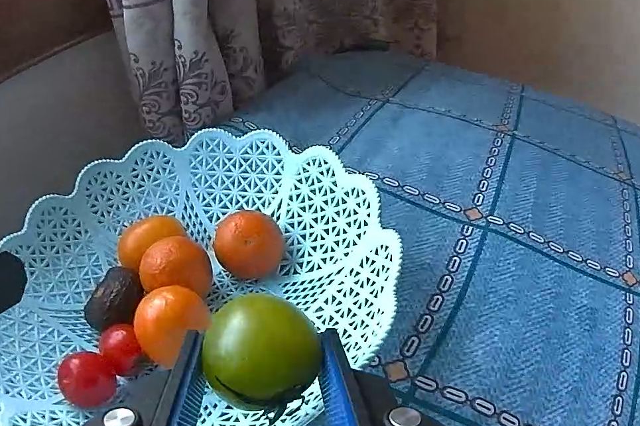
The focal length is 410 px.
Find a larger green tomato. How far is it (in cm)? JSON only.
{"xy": [259, 345], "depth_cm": 10.2}
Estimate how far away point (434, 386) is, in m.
0.17
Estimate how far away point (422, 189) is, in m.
0.27
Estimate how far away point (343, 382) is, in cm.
9.3
